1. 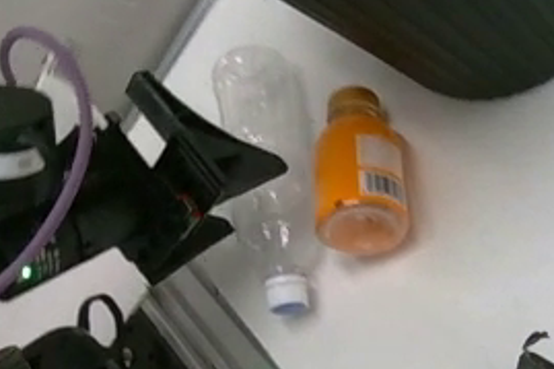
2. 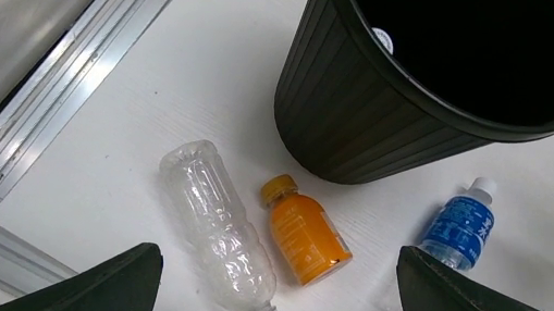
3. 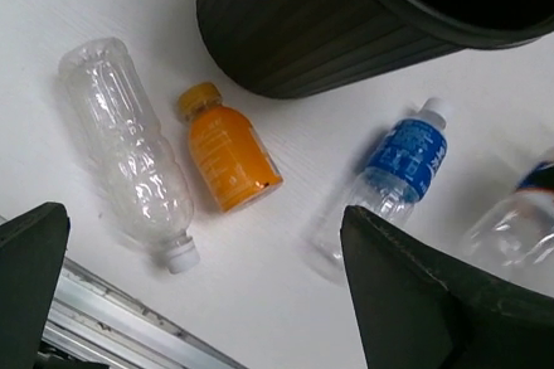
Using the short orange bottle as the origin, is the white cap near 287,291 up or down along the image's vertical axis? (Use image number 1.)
down
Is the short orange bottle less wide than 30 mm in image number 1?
no
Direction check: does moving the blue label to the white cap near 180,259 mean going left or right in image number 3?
left
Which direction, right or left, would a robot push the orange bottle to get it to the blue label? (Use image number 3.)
right
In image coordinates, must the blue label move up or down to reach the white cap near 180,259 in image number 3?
down
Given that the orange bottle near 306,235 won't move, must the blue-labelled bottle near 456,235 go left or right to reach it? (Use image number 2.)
left
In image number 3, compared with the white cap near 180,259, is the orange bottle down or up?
up
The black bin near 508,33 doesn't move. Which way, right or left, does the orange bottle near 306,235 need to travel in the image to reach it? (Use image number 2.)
right
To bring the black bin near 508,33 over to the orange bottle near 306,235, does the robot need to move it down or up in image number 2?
down
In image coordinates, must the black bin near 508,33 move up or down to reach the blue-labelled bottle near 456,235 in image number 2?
down
